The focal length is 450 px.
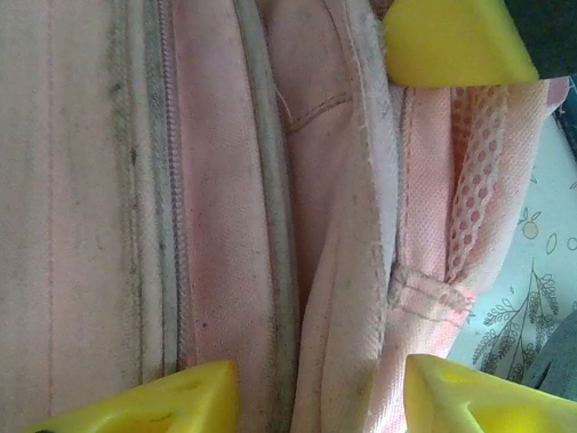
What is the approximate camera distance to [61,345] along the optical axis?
0.317 ft

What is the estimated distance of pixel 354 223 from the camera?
0.093 meters

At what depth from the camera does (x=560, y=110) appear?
0.728 ft

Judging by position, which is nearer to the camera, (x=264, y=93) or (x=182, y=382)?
(x=182, y=382)

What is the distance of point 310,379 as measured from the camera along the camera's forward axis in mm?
95

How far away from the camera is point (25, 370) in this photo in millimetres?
96

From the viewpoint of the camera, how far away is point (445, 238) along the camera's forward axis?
4.04 inches

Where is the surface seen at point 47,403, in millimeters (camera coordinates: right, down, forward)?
(-50, 39, 96)

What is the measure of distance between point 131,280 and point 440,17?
0.280 feet

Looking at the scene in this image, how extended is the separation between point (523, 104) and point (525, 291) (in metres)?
0.137

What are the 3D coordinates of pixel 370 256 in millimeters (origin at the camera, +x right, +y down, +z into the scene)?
(17, 8, 90)

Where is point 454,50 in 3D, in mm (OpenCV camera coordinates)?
(35, -35, 92)

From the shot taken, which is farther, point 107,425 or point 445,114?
point 445,114

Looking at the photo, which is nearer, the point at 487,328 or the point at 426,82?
the point at 426,82

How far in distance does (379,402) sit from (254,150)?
0.062 metres

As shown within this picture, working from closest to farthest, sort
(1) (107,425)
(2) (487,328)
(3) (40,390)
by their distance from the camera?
(1) (107,425) → (3) (40,390) → (2) (487,328)

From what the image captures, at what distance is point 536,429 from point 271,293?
0.182ft

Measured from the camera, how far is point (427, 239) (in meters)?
0.101

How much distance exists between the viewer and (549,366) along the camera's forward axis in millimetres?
175

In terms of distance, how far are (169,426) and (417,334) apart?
5.6cm

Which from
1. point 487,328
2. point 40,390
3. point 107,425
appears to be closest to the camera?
point 107,425

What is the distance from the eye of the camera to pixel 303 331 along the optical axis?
0.326ft

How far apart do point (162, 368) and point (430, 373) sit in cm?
5.5
